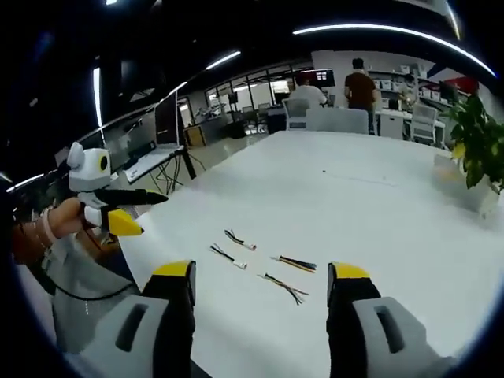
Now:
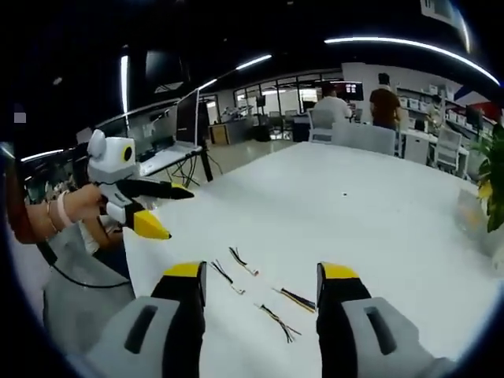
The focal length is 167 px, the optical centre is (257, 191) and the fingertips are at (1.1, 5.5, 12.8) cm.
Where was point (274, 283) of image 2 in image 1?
[272, 253]
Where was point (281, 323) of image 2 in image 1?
[286, 287]
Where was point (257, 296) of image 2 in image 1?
[258, 267]
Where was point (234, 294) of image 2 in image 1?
[237, 270]
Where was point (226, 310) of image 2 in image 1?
[232, 285]
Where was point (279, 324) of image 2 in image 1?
[284, 289]
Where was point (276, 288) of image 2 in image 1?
[275, 257]
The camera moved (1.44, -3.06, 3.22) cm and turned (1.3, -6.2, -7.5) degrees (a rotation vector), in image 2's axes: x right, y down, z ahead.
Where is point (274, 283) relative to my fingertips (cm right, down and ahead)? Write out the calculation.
Same point in image 1: (272, 253)
Lens distortion: too large to triangulate
Depth by eye ≈ 25.3 cm
Right of the camera ≈ 2.9 cm
Down from the camera ≈ 15.7 cm
Offset = (right, down, depth) - fingertips = (2.9, 15.7, 25.3) - (1.1, 5.5, 12.8) = (1.8, 10.2, 12.5) cm
Between the fingers? no
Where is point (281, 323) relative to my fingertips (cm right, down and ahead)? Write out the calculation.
Same point in image 1: (286, 287)
Lens distortion: too large to triangulate
Depth by eye ≈ 18.5 cm
Right of the camera ≈ 3.5 cm
Down from the camera ≈ 19.2 cm
Offset = (right, down, depth) - fingertips = (3.5, 19.2, 18.5) - (1.1, 5.5, 12.8) = (2.4, 13.7, 5.7) cm
Between the fingers? no
